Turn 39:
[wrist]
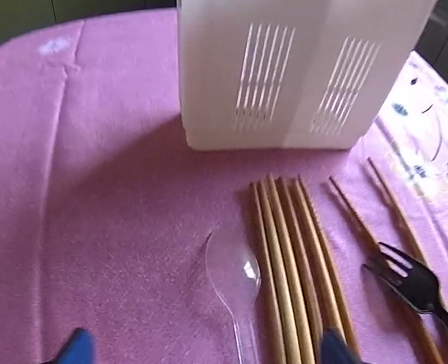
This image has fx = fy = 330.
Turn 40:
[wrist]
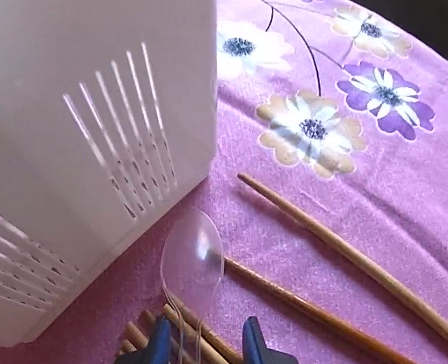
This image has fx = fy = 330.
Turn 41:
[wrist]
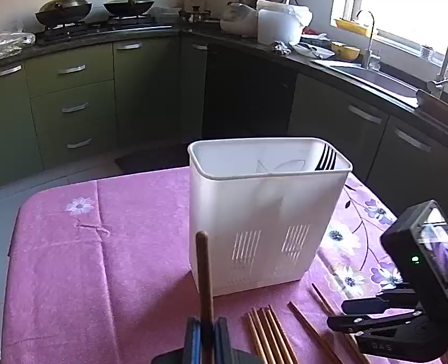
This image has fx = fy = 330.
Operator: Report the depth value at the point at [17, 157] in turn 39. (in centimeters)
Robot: about 20.8 centimetres
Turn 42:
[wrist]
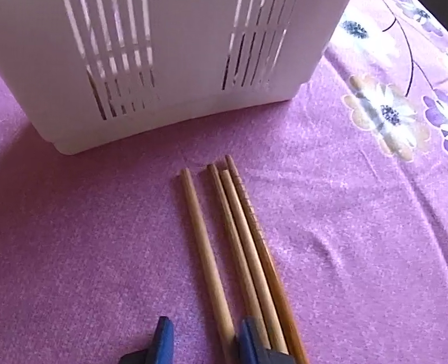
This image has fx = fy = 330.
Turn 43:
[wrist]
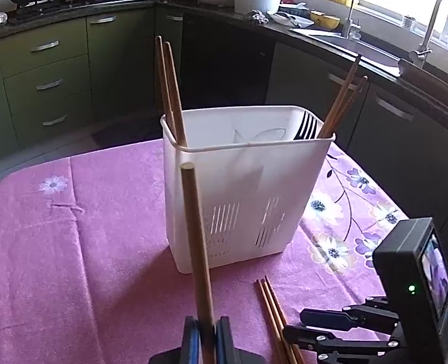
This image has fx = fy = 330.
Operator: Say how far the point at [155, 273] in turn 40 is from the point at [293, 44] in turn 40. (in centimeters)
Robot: about 18.7 centimetres
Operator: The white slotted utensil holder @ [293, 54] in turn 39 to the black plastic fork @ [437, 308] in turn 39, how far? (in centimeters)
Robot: about 16.8 centimetres
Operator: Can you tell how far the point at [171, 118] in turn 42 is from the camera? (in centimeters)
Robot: about 15.3 centimetres
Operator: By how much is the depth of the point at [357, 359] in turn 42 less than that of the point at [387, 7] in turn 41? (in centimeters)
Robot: 125.4 centimetres
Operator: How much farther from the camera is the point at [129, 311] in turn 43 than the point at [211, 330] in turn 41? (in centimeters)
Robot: 17.5 centimetres
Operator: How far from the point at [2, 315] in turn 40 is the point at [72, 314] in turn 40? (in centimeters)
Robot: about 4.7 centimetres
